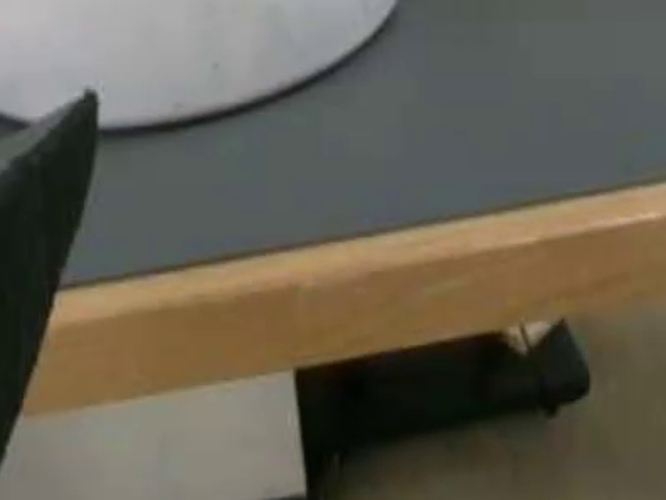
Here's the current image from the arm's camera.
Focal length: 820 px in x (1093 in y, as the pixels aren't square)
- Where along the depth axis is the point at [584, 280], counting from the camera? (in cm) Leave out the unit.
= 25.6
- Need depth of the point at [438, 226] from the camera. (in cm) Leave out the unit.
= 25.3
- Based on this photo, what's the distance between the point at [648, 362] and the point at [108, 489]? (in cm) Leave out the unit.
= 85.7
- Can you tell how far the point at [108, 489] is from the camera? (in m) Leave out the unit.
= 1.138
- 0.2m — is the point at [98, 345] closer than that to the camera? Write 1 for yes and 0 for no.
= 0
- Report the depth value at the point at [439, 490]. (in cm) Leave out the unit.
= 122.1
